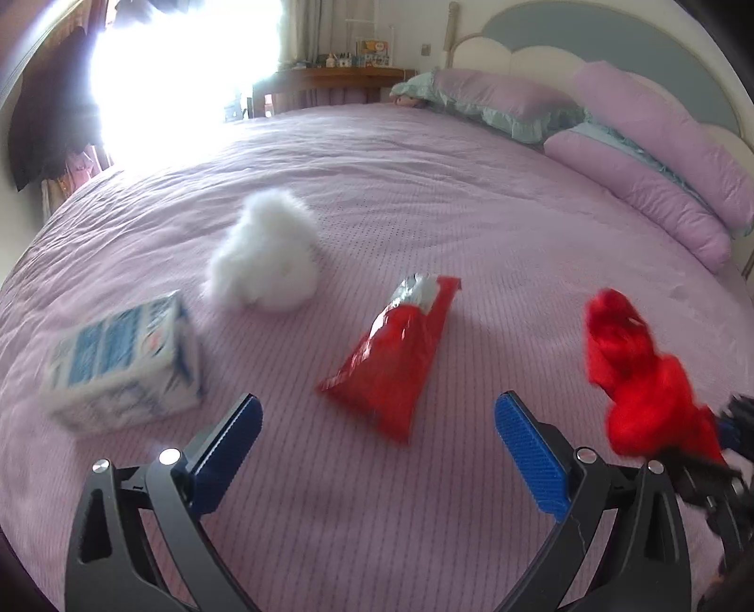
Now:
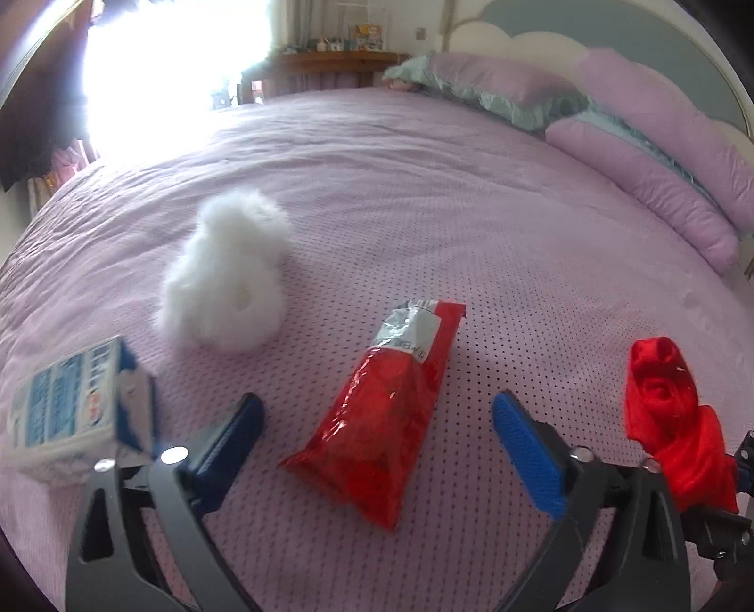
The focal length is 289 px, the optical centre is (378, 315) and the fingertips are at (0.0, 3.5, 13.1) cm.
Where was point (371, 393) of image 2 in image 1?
[387, 333]
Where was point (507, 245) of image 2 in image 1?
[502, 241]
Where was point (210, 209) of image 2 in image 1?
[256, 201]
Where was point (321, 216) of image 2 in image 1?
[341, 216]
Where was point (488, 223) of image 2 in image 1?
[486, 224]
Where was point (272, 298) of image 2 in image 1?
[308, 270]
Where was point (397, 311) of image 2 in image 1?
[406, 281]
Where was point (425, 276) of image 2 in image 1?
[429, 263]
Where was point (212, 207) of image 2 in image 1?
[258, 199]
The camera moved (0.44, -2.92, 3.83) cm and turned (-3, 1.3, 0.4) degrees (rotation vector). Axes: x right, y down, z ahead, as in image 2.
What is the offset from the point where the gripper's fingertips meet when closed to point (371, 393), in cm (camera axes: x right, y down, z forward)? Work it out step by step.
Match in image 1: (387, 333)
Lens distortion: small
Without the rotation = (387, 333) rotated by (3, -1.3, -0.4) degrees = (381, 318)
Disparity in y = 318 - 393 = -75 px
Pixels from centre = 318 - 315 = 3 px
Depth = (focal length · move down - pixels from centre · move ahead) / disparity = (289 · (-2.92) - 3 · 3.83) / (-75) = (-843.88 - 11.49) / (-75) = -855.37 / (-75) = 11.4 cm
Right of the camera = (x - centre x) · depth / focal length = (371 - 378) · 11.4 / 289 = -0.3 cm
Down from the camera = (y - centre y) · depth / focal length = (393 - 315) · 11.4 / 289 = 3.1 cm
From the fingertips = (right, down, depth) - fingertips = (-0.3, 3.1, 11.4) - (0.0, 3.5, 13.1) = (-0.3, -0.4, -1.7) cm
Between the fingers? yes
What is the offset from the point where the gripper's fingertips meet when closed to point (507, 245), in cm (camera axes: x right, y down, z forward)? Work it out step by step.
Match in image 1: (502, 241)
Lens distortion: too large to triangulate
Depth by eye ≈ 22.7 cm
Right of the camera ≈ 11.2 cm
Down from the camera ≈ -6.1 cm
From the fingertips = (right, down, depth) - fingertips = (11.2, -6.1, 22.7) - (0.0, 3.5, 13.1) = (11.2, -9.6, 9.6) cm
Between the fingers? no
